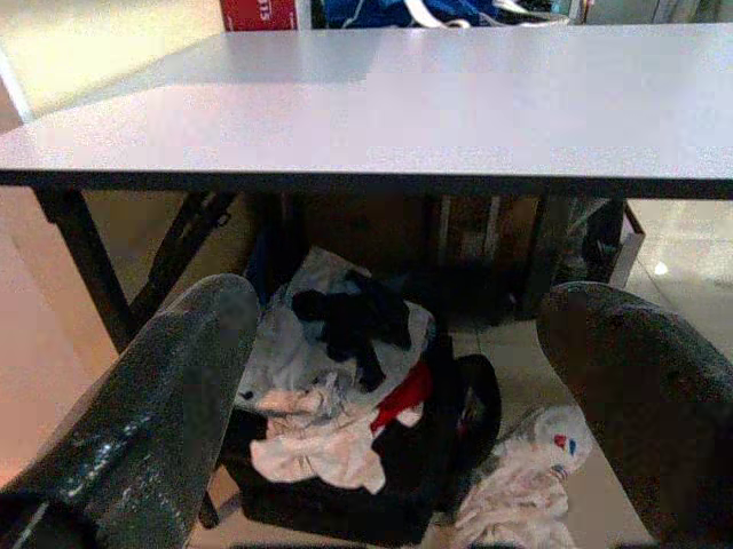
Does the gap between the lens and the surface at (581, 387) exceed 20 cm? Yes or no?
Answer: No.
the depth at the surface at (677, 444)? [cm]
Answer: About 6.6 cm.
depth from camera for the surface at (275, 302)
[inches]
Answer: About 34.3 in.
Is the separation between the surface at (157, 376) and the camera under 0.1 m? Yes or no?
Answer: Yes.
